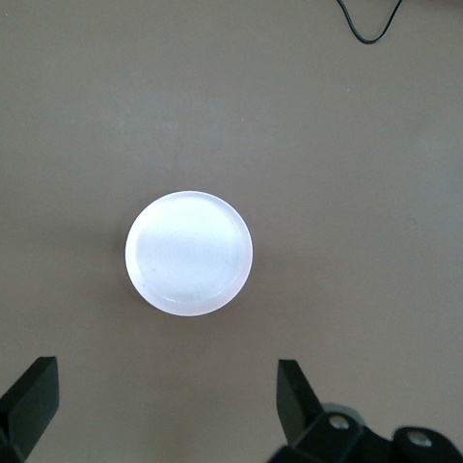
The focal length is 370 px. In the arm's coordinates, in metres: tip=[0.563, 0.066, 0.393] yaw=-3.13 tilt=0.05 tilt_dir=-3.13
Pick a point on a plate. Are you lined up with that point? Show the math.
Plate: at (188, 245)
Going straight down, the gripper lands at: (173, 242)
Gap right in the image ≈ 0.022 m
Gap up in the image ≈ -0.004 m
Image right, in the arm's axes = (cos(yaw), sin(yaw)) = (cos(-3.13), sin(-3.13)) = (-1.000, -0.012)
Image up, in the arm's axes = (-sin(yaw), cos(yaw)) = (0.012, -1.000)
Move = gap right * image right + gap up * image up = 0.022 * (-1.000, -0.012) + (-0.004) * (0.012, -1.000) = (-0.022, 0.004) m
Target = tip + move = (0.563, 0.066) + (-0.022, 0.004) = (0.541, 0.070) m
Length of the move = sqrt((-0.022)^2 + 0.004^2) = 0.022 m
Lined up (within 0.02 m)? 0.022 >= 0.02, so no
